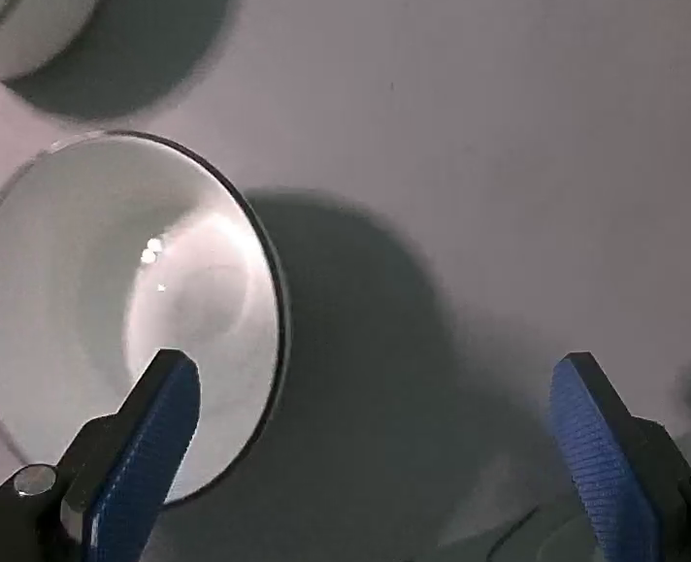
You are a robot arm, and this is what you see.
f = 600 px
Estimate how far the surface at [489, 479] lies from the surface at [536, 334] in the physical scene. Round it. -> roughly 6 cm
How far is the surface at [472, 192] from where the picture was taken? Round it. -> The camera is 20 cm from the surface at [472, 192].
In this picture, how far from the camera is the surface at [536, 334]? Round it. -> Maybe 20 cm.
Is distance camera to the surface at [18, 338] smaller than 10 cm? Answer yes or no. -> No.
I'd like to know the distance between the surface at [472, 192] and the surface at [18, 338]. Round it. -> Looks like 16 cm.
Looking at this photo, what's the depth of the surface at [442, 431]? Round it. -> Roughly 21 cm from the viewpoint.
